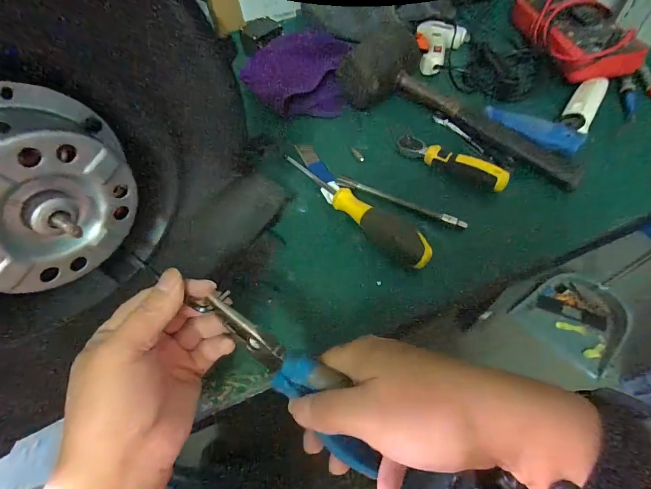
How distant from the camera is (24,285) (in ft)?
0.601

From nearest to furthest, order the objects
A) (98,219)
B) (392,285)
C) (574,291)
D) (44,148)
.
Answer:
(44,148), (98,219), (392,285), (574,291)

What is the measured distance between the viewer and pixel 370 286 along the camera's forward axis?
315 millimetres

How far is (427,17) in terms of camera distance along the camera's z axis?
19.16 inches

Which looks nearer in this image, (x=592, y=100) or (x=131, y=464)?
(x=131, y=464)

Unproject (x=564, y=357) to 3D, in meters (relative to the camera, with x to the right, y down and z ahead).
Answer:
(0.723, 0.341, 1.028)

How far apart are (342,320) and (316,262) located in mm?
61

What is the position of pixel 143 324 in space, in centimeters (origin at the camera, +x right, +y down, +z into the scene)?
(-10.4, 4.5, 19.4)

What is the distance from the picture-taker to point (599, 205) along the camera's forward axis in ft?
3.681

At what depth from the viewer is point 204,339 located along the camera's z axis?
0.245m

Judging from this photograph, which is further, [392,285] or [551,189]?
[551,189]

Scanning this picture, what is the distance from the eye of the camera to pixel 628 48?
0.428 meters

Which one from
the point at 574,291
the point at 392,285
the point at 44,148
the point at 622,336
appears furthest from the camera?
the point at 574,291

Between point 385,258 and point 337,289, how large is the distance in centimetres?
5.4

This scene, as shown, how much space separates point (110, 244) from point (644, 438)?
28.7cm

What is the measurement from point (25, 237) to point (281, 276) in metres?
0.187

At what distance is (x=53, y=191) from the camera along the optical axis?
0.183 meters

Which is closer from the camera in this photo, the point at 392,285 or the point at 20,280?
the point at 20,280

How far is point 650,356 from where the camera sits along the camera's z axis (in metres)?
0.912

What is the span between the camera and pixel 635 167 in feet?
3.347

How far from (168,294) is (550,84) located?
19.79 inches

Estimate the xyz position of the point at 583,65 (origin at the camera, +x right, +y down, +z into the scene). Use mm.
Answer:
(302, -209, 398)

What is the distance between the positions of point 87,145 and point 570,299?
52.84 inches
